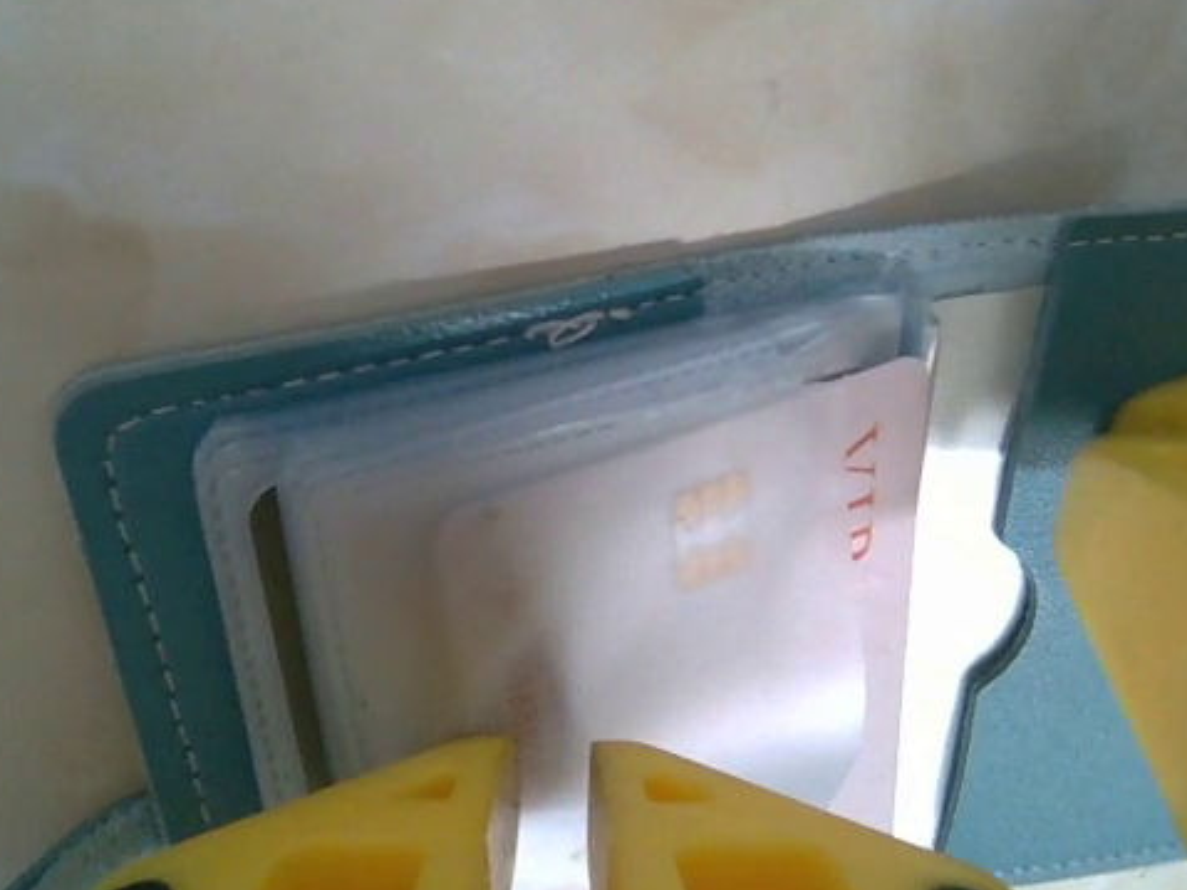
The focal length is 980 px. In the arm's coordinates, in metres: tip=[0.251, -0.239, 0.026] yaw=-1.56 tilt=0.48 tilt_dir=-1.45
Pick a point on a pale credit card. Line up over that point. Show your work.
Pale credit card: at (757, 645)
Spot straight below the gripper: (544, 778)
Error right in the image ≈ 0.024 m
Error up in the image ≈ 0.009 m
Image right, in the arm's axes = (cos(yaw), sin(yaw)) = (cos(-1.56), sin(-1.56)) = (0.011, -1.000)
Image up, in the arm's axes = (-sin(yaw), cos(yaw)) = (1.000, 0.011)
Move = error right * image right + error up * image up = 0.024 * (0.011, -1.000) + 0.009 * (1.000, 0.011) = (0.009, -0.024) m
Goal = tip + move = (0.251, -0.239) + (0.009, -0.024) = (0.260, -0.263) m
Distance to move = sqrt(0.009^2 + (-0.024)^2) = 0.026 m
Lined up before the move (within 0.02 m)? 0.026 >= 0.02, so no
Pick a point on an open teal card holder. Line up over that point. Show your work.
Open teal card holder: at (137, 497)
Spot straight below the gripper: (544, 778)
Error right in the image ≈ -0.031 m
Error up in the image ≈ 0.032 m
Image right, in the arm's axes = (cos(yaw), sin(yaw)) = (cos(-1.56), sin(-1.56)) = (0.011, -1.000)
Image up, in the arm's axes = (-sin(yaw), cos(yaw)) = (1.000, 0.011)
Move = error right * image right + error up * image up = -0.031 * (0.011, -1.000) + 0.032 * (1.000, 0.011) = (0.032, 0.031) m
Goal = tip + move = (0.251, -0.239) + (0.032, 0.031) = (0.283, -0.208) m
Distance to move = sqrt(0.032^2 + 0.031^2) = 0.045 m
Lined up before the move (within 0.02 m)? 0.045 >= 0.02, so no
